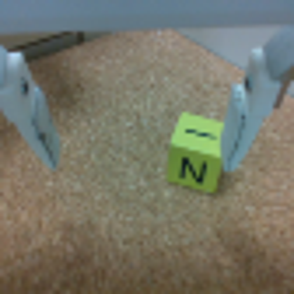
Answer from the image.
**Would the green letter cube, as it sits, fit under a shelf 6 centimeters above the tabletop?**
yes

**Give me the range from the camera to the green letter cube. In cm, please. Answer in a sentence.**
The estimated depth of the green letter cube from the camera is 23 centimeters.

